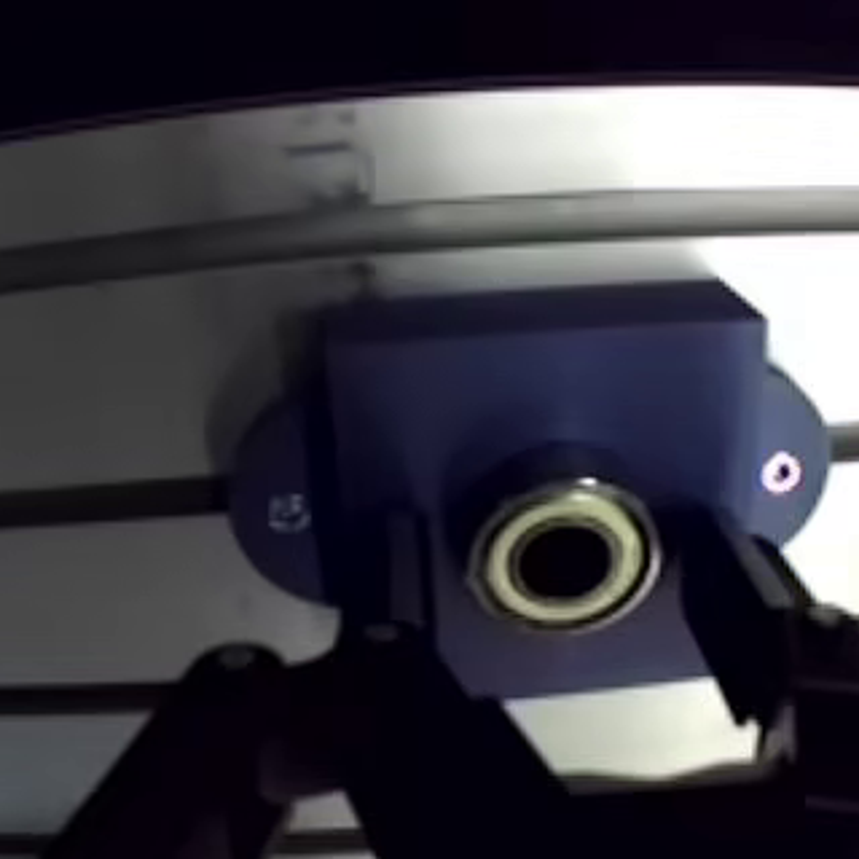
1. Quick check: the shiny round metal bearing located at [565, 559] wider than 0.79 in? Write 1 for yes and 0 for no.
1
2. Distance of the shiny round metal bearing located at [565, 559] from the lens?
About 179 mm
